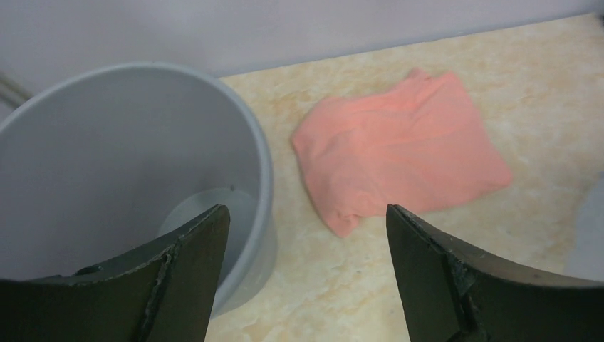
(1) How far must I push the gripper forward so the fingertips line up with the salmon-pink cloth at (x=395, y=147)? A rough figure will do. Tell me briefly.
Solution: 0.28 m.
(2) Checking alignment with the salmon-pink cloth: does the arm go left or right? Tell me briefly.
Solution: My answer: right.
(3) The grey round plastic bin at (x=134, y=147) sideways from the fingers: how far? A rough figure will do. Tell me briefly.
Solution: Just about 0.20 m left.
(4) How far ahead of the fingertips is the grey round plastic bin, measured along the gripper's pointing direction? A rough figure will do. Tell me briefly.
Solution: Still 0.16 m.
